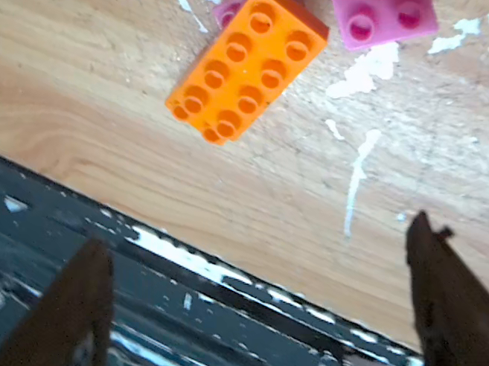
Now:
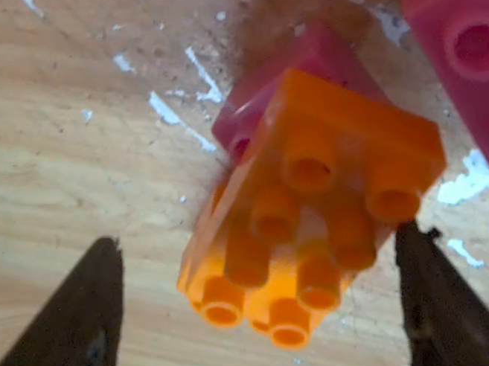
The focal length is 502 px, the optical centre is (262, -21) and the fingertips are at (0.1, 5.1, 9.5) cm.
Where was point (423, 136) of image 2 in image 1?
[318, 26]
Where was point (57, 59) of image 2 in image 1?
out of view
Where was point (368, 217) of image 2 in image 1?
[284, 61]
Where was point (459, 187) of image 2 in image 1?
[340, 88]
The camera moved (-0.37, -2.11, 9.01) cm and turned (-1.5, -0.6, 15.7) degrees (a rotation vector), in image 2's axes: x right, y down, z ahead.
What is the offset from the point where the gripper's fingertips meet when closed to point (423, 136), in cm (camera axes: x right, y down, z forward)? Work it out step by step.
In image 1: (318, 26)
Lens distortion: small
Without the rotation = (318, 26) rotated by (1.5, 0.6, -15.7) degrees = (332, -5)
Parallax in y = -5 - 136 = -141 px
Pixels from centre = -5 - (-21) = 16 px
Depth = (focal length × move down - pixels from centre × move ahead) / parallax = (502 × (-2.11) - 16 × 9.01) / (-141) = (-1059.22 - 144.16) / (-141) = -1203.38 / (-141) = 8.5 cm
Right of the camera ≈ 2.7 cm
Down from the camera ≈ 2.5 cm
From the fingertips = (right, down, depth) - fingertips = (2.7, 2.5, 8.5) - (0.1, 5.1, 9.5) = (2.6, -2.6, -1.0) cm
Between the fingers? no
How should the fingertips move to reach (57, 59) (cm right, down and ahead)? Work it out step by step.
In image 1: out of view, so can't triangulate
Depth ≈ 14.1 cm
Right of the camera ≈ -5.8 cm
Down from the camera ≈ 2.1 cm
From the fingertips = (right, down, depth) - fingertips = (-5.8, 2.1, 14.1) - (0.1, 5.1, 9.5) = (-5.9, -3.0, 4.6) cm
Between the fingers? no
